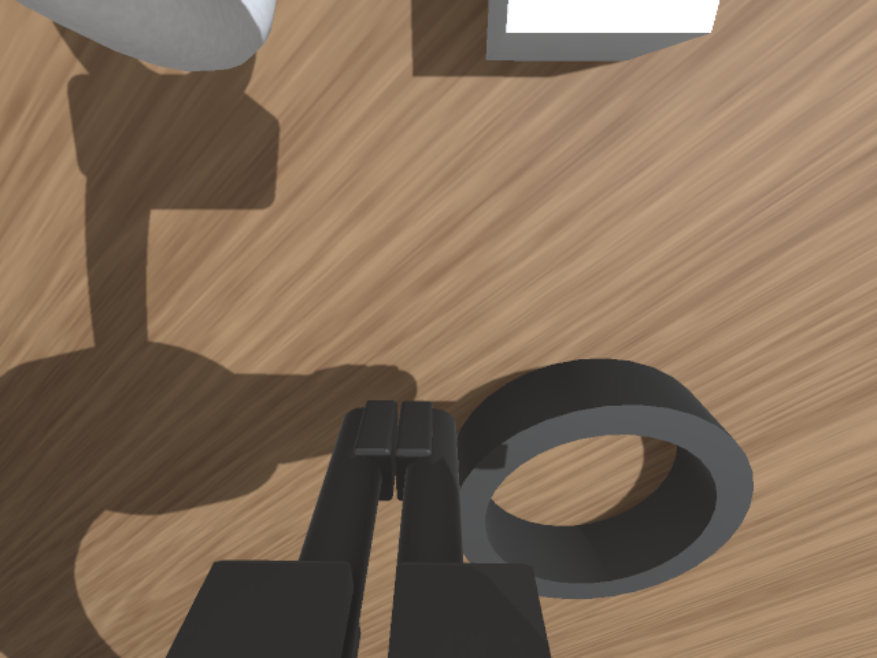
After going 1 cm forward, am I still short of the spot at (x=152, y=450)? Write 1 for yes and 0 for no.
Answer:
1
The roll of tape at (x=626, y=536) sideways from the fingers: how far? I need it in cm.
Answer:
Right by 8.8 cm
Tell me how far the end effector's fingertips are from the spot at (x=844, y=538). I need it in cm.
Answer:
Roughly 21.1 cm
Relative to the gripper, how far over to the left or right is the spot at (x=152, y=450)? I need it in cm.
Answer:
Left by 10.0 cm
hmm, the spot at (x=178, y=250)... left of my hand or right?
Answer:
Left
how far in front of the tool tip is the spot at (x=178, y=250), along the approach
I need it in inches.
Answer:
Roughly 0.9 in
